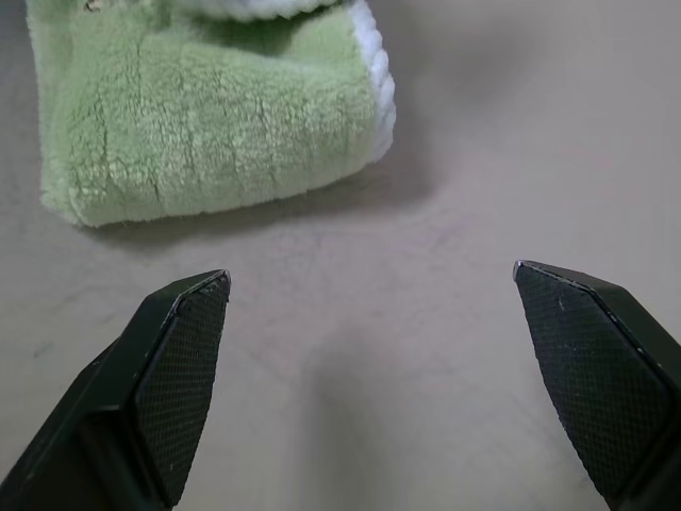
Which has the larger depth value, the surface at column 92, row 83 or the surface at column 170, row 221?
The surface at column 170, row 221
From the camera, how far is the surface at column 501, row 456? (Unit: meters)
0.135 meters
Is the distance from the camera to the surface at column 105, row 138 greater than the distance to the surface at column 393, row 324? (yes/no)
No
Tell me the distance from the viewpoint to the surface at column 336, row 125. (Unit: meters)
0.131 meters
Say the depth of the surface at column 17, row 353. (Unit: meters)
0.133 meters
